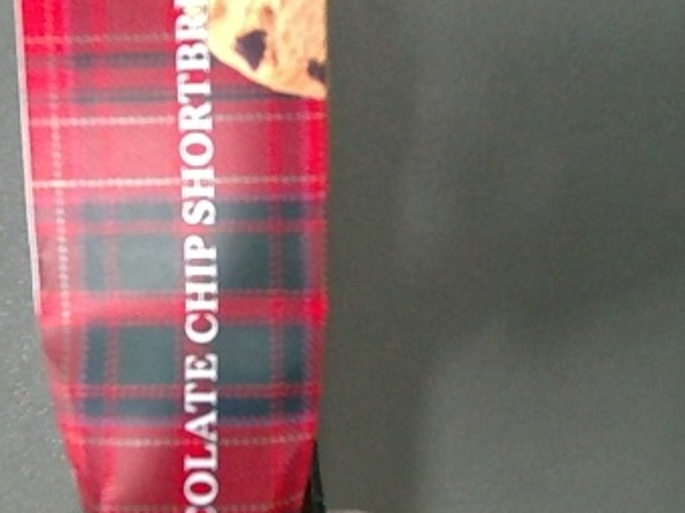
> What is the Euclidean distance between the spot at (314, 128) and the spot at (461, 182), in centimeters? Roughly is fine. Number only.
9
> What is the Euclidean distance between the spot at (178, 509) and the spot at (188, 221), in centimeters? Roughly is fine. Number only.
4
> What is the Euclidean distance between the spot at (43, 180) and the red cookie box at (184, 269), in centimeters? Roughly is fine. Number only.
2
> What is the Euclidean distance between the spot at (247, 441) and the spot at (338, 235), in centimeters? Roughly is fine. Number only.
9
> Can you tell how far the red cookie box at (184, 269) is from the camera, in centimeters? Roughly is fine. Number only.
10
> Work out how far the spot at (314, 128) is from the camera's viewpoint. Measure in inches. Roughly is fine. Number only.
4
